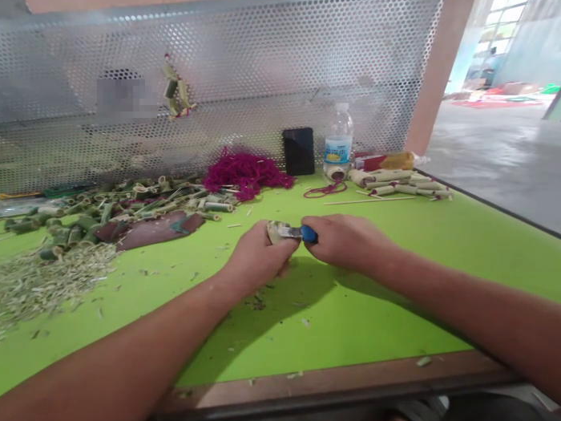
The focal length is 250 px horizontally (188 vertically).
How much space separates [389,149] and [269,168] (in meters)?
0.36

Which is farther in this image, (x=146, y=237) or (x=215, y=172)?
(x=215, y=172)

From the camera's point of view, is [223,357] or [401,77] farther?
[401,77]

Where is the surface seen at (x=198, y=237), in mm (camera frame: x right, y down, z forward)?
(-158, 67, 478)

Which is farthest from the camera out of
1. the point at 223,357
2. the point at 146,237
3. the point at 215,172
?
the point at 215,172

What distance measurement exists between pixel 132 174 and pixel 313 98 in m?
0.59

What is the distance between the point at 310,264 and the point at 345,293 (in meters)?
0.07

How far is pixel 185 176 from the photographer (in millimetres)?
711

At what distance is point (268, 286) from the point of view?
1.195 ft

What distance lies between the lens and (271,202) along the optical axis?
594 mm

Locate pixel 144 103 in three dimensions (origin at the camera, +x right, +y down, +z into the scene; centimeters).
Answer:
(-67.2, -70.4, 111.5)

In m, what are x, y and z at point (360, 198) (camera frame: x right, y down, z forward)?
(0.179, -0.039, 0.596)

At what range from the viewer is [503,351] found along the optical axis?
10.58 inches

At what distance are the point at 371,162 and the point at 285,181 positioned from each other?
242 mm

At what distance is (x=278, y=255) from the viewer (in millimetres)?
314

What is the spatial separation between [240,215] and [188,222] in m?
0.11

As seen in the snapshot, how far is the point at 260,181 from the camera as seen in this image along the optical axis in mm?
660

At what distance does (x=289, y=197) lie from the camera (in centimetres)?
61.1

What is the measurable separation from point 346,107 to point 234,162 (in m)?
0.33

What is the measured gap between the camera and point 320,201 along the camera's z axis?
1.934ft

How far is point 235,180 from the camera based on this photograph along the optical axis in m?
0.62

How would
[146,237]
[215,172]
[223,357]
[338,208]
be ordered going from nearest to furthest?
[223,357] → [146,237] → [338,208] → [215,172]
